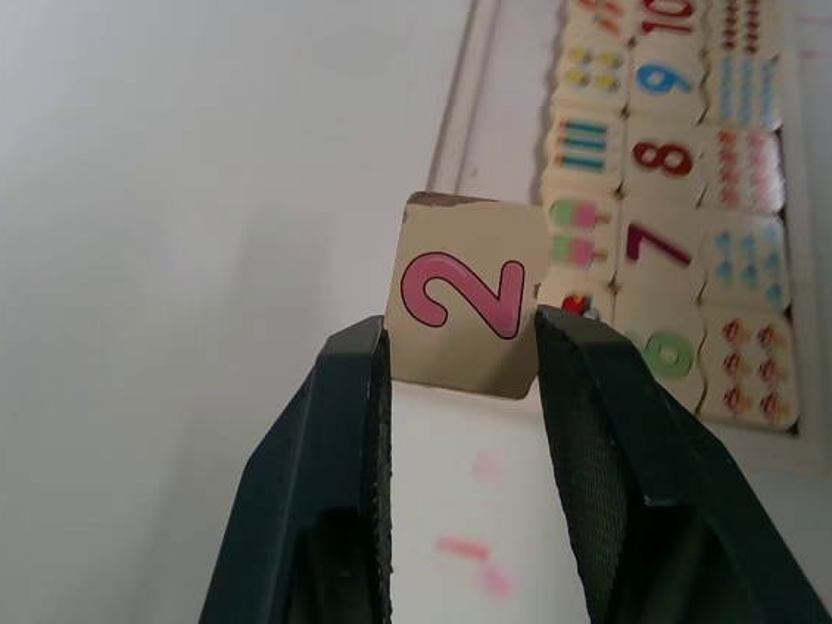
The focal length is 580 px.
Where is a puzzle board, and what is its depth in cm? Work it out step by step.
Position in the image: (628, 105)
Edges: (430, 177), (809, 235)
Apparent span = √((809 − 430)² + (235 − 177)²) = 383 px
Physical span ≈ 13.3 cm
Depth = focal length × physical span / apparent span = 580 × 13.3 / 383 = 20.1 cm
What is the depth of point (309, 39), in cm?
24.3
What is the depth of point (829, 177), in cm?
20.9
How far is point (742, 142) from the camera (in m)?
0.210
